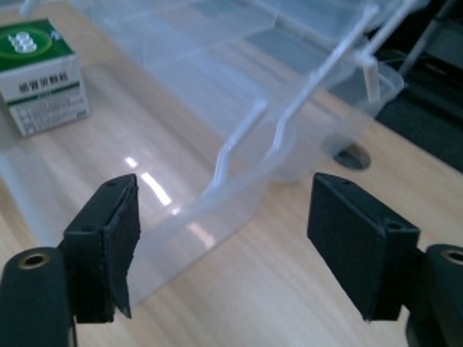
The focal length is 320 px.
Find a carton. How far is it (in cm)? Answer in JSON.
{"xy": [32, 68], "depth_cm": 28.7}
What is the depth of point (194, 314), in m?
0.239
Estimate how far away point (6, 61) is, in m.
0.289
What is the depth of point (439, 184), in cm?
35.0
